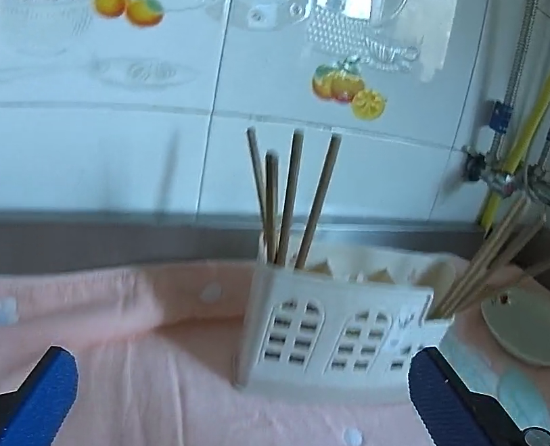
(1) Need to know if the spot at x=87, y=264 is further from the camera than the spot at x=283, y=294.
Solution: Yes
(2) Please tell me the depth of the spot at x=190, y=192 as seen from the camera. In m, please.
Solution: 0.427
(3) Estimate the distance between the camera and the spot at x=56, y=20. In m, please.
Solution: 0.299
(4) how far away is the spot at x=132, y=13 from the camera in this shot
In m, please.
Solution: 0.323
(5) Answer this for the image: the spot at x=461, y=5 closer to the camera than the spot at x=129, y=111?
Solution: No
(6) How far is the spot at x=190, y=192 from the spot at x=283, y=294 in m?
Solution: 0.165
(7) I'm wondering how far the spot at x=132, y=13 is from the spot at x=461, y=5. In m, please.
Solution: 0.385
